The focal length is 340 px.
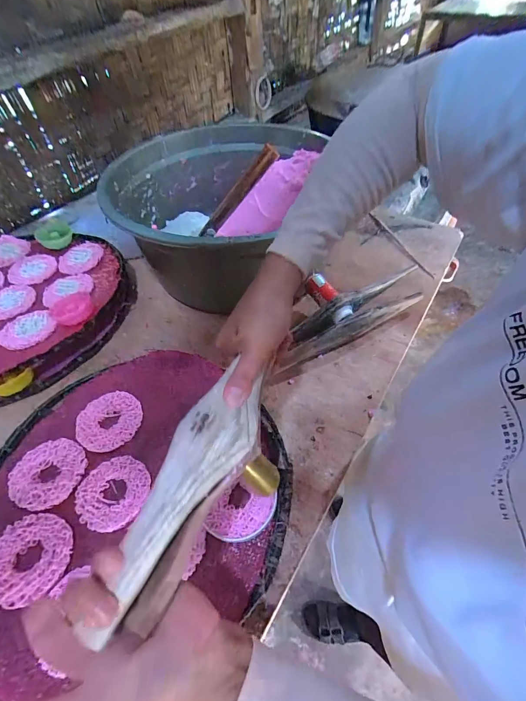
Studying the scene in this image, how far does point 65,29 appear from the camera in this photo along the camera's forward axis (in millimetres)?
692

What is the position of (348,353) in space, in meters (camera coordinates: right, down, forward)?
(0.131, 0.005, 0.512)

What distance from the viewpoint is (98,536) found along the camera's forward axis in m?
0.358

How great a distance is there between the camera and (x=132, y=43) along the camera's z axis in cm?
74.1

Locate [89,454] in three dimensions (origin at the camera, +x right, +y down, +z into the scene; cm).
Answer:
(-21.2, 12.7, 41.3)

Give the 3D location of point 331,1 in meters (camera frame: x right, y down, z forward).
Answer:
(0.291, -1.468, 1.404)

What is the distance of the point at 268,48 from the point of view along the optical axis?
3.939ft

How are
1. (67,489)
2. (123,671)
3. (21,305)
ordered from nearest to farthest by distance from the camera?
(123,671) < (67,489) < (21,305)

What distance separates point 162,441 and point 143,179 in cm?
47.9

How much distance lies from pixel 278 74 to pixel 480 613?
5.211 feet

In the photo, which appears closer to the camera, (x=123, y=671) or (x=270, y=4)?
(x=123, y=671)

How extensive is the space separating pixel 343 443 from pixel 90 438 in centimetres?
31.8

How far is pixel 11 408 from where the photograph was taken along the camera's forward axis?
1.521 ft

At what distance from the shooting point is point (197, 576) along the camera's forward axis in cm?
32.9

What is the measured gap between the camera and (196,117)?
3.696 ft

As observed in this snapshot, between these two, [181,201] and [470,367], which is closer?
[470,367]

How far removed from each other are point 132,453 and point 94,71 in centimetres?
90.8

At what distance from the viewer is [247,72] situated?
1.081m

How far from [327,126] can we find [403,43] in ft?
6.081

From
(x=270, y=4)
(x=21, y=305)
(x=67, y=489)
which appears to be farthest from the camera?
(x=270, y=4)

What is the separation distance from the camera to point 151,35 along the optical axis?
2.315ft

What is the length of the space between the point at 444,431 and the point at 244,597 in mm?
239

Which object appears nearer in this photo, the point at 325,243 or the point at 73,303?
the point at 325,243
